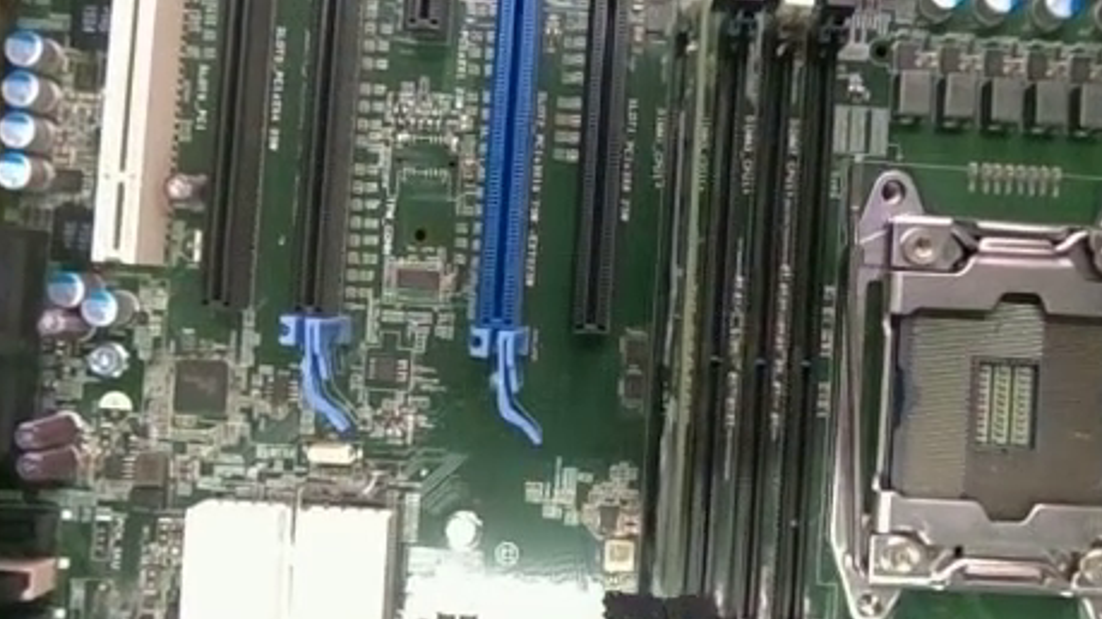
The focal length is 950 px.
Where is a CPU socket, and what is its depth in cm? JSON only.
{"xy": [1007, 430], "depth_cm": 21.3}
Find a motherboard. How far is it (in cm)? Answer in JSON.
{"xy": [733, 301], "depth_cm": 21.4}
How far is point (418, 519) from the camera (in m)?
0.212
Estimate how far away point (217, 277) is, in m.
0.207
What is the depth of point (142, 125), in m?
0.200
